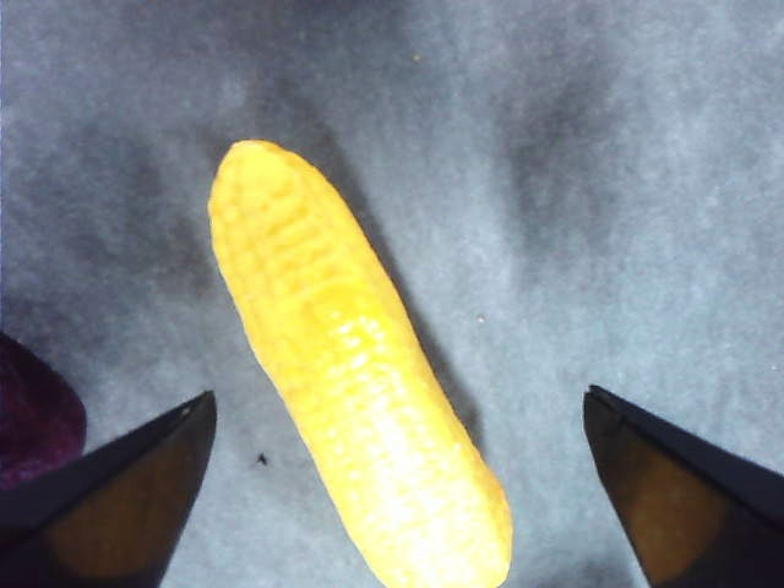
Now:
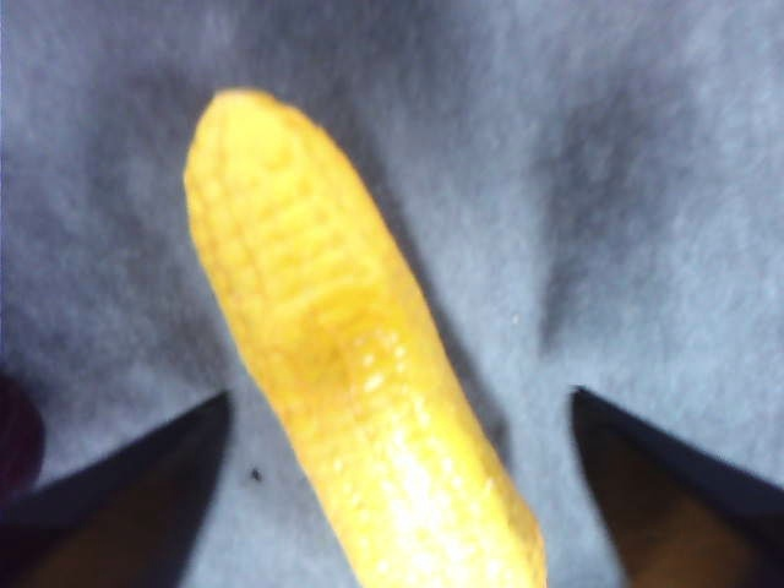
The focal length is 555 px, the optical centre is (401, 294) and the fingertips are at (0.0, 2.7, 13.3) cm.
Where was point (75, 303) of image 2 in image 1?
[113, 311]
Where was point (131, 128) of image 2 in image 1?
[164, 169]
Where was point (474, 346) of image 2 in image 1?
[447, 344]
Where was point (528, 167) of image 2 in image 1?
[484, 195]
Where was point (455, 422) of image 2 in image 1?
[427, 395]
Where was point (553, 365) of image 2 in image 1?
[515, 360]
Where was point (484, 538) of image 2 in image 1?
[453, 492]
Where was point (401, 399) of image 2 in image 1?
[381, 374]
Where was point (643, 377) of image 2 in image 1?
[593, 370]
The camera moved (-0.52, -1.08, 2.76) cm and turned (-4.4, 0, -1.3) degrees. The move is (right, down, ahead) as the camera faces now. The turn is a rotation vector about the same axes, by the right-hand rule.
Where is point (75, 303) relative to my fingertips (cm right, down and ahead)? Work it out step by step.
Match in image 1: (113, 311)
Lens distortion: small
With the camera's turn undone = (113, 311) rotated by (4.4, 0, 1.3) degrees = (113, 262)
Parallax in y = 262 − 303 = -41 px
Pixels from centre = 262 − 294 = -32 px
Depth = (focal length × move down − pixels from centre × move ahead) / parallax = (555 × (-1.08) − (-32) × 2.76) / (-41) = (-599.4 − (-88.32)) / (-41) = -511.08 / (-41) = 12.5 cm
Right of the camera = (x − centre x) × depth / focal length = (75 − 401) × 12.5 / 555 = -7.3 cm
Down from the camera = (y − centre y) × depth / focal length = (303 − 294) × 12.5 / 555 = 0.2 cm
From the fingertips = (right, down, depth) − fingertips = (-7.3, 0.2, 12.5) − (0.0, 2.7, 13.3) = (-7.3, -2.5, -0.8) cm
If I closed now, would that point be between the fingertips? no
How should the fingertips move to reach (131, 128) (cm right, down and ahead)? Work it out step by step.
Match in image 1: (164, 169)
Lens distortion: small
With the camera's turn undone = (164, 169) rotated by (4.4, 0, 1.3) degrees = (162, 118)
Parallax in x = 162 − 131 = 31 px
Pixels from centre = 162 − 401 = -239 px
Depth = (focal length × move right − pixels from centre × move ahead) / parallax = (555 × (-0.52) − (-239) × 2.76) / 31 = (-288.6 − (-659.64)) / 31 = 371.04 / 31 = 12.0 cm
Right of the camera = (x − centre x) × depth / focal length = (131 − 401) × 12.0 / 555 = -5.8 cm
Down from the camera = (y − centre y) × depth / focal length = (128 − 294) × 12.0 / 555 = -3.6 cm
From the fingertips = (right, down, depth) − fingertips = (-5.8, -3.6, 12.0) − (0.0, 2.7, 13.3) = (-5.8, -6.3, -1.3) cm
If I closed now, would that point be between the fingertips? no
